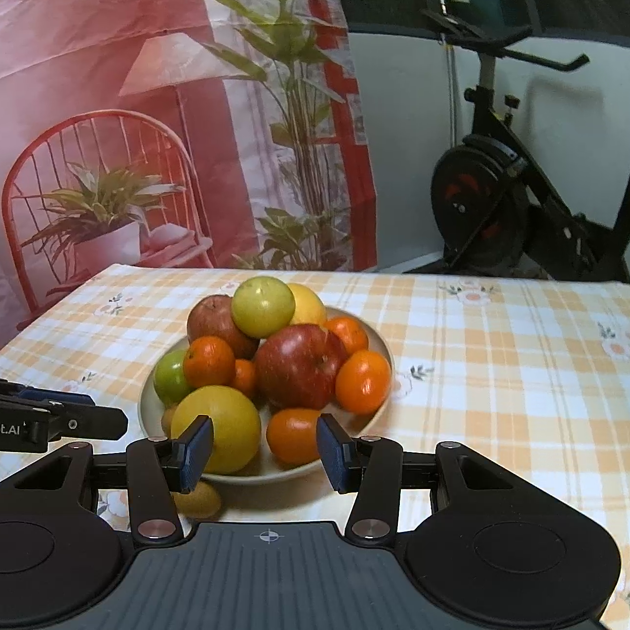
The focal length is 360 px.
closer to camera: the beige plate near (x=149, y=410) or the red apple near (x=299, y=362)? the red apple
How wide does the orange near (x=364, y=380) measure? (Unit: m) approximately 0.036m
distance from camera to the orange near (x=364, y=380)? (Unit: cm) approximately 21.8cm
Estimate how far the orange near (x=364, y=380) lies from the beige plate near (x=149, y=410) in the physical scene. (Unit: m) approximately 0.161m
